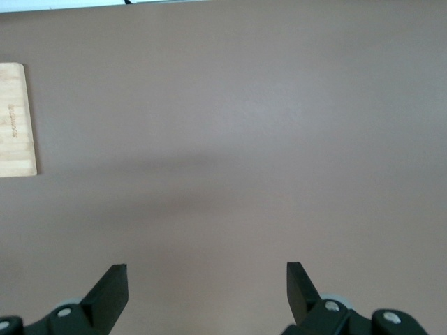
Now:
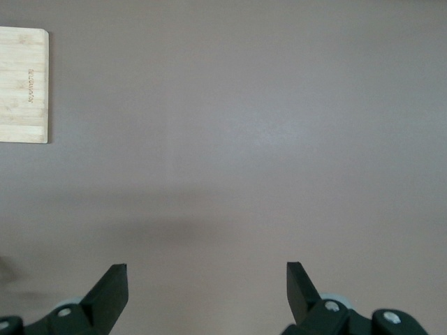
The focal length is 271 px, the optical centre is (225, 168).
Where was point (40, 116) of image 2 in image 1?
[27, 149]
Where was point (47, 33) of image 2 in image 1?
[21, 65]
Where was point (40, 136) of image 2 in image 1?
[29, 169]
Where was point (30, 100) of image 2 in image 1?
[14, 135]
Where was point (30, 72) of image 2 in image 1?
[10, 107]
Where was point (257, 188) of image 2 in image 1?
[244, 200]
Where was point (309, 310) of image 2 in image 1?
on the gripper
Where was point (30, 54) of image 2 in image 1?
[7, 89]
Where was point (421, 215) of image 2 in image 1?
[405, 213]
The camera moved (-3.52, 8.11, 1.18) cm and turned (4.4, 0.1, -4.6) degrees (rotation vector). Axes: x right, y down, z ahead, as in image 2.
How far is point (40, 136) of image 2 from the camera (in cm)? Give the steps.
In image 1: (29, 169)
Lens distortion: small
Corrected for the turn = (29, 169) rotated by (-4.4, -0.1, 4.6) degrees = (28, 174)
Parallax in y = 174 - 136 = 38 px
Pixels from centre = 174 - 168 = 6 px
Depth = (focal length × move down - pixels from centre × move ahead) / parallax = (271 × 8.11 - 6 × 1.18) / 38 = (2197.81 - 7.08) / 38 = 2190.73 / 38 = 57.7 cm
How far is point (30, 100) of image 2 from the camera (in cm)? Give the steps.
In image 1: (14, 135)
Lens distortion: small
Corrected for the turn = (14, 135) rotated by (-4.4, -0.1, 4.6) degrees = (18, 139)
Parallax in y = 139 - 100 = 39 px
Pixels from centre = 139 - 168 = -29 px
Depth = (focal length × move down - pixels from centre × move ahead) / parallax = (271 × 8.11 - (-29) × 1.18) / 39 = (2197.81 - (-34.22)) / 39 = 2232.03 / 39 = 57.2 cm
